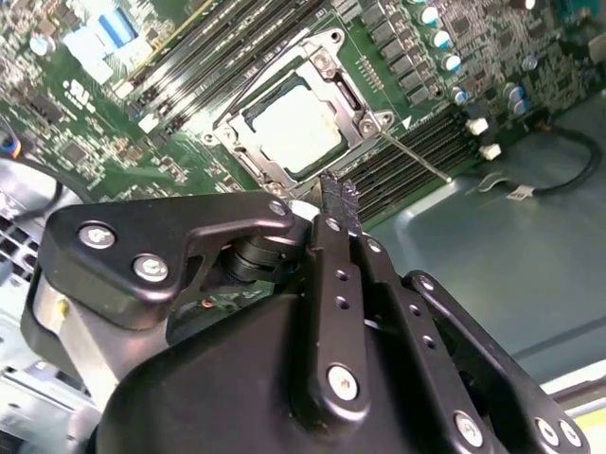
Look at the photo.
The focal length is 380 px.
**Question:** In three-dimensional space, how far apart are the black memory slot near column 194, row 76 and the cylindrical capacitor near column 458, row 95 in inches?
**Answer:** 5.9 inches.

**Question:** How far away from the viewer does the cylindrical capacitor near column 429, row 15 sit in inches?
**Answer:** 7.5 inches.

